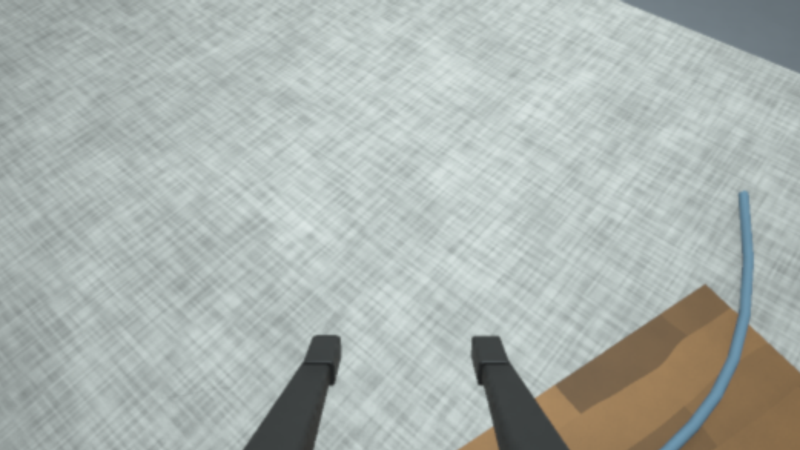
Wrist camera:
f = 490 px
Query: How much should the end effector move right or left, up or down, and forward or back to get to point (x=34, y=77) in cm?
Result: Left 28.6 centimetres, up 9.2 centimetres, forward 25.5 centimetres.
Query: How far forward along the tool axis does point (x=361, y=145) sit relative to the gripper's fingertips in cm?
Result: 19.1 centimetres.
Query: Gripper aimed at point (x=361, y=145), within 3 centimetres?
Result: No.
